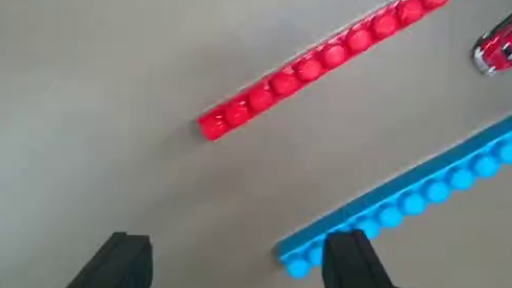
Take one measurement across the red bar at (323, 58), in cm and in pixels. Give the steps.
Physical size ≈ 3.1 cm
Opposite edges: (316, 45), (330, 70)
Size in pixels = √((330 - 316)² + (70 - 45)²) = 29 px
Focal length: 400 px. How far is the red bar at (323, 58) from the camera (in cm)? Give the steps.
Distance = focal length × physical size / size in pixels = 400 × 3.1 / 29 = 42.8 cm
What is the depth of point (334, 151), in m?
0.511
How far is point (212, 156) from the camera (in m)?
0.508
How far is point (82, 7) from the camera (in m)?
0.470
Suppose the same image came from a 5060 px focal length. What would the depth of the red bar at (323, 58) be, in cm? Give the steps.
Distance = focal length × physical size / size in pixels = 5060 × 3.1 / 29 = 540.9 cm
